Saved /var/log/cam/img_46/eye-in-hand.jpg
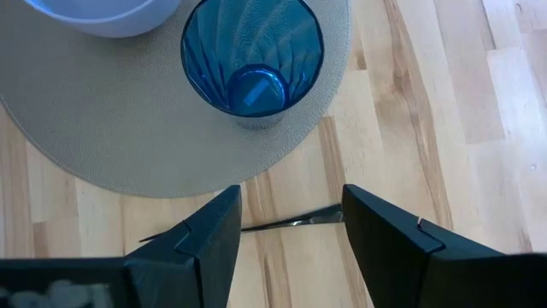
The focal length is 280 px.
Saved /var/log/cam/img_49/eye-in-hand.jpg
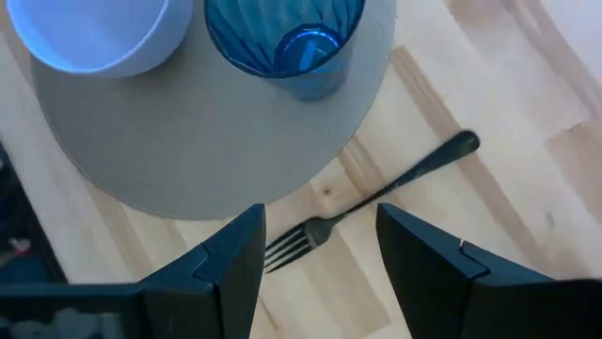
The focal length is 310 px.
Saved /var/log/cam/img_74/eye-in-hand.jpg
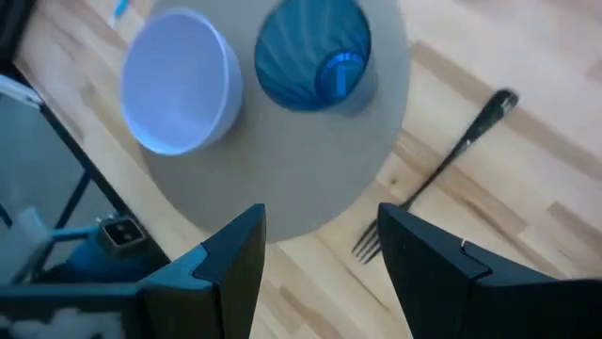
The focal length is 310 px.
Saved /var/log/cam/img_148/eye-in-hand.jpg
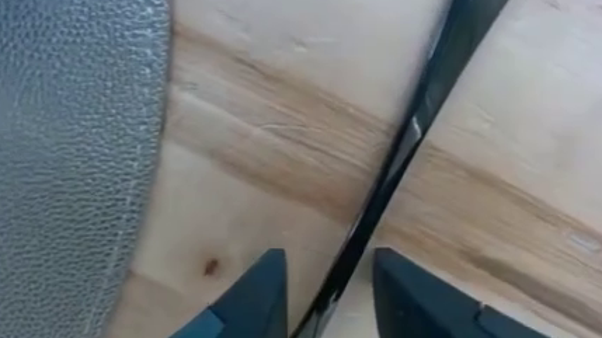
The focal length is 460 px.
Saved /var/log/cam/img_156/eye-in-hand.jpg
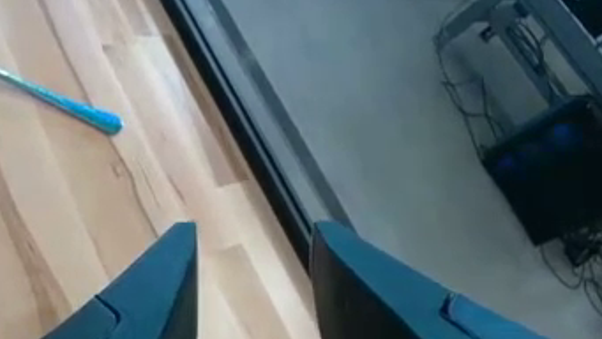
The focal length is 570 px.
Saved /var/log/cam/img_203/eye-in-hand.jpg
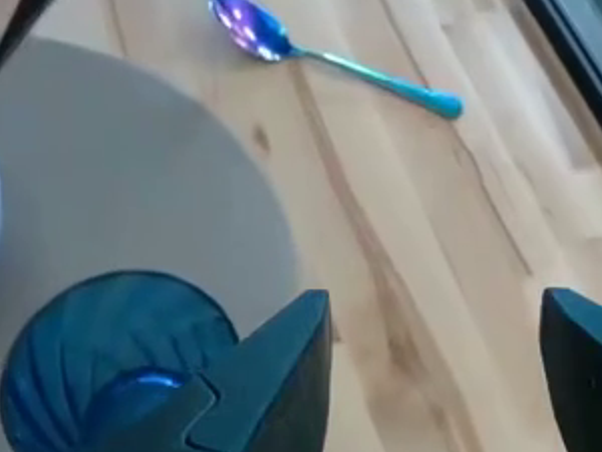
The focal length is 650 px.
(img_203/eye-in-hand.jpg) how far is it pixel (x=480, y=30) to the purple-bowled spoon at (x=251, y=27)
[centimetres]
20

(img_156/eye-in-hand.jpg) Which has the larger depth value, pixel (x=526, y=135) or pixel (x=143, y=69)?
pixel (x=526, y=135)

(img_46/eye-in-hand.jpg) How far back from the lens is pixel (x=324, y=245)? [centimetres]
27

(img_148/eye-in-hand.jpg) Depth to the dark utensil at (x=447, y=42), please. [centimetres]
10

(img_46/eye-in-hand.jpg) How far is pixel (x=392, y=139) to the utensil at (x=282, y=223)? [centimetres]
14

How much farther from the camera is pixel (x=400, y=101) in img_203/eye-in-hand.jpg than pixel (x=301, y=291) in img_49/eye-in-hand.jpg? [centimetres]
22

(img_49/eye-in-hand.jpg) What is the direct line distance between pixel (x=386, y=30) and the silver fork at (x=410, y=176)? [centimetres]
13

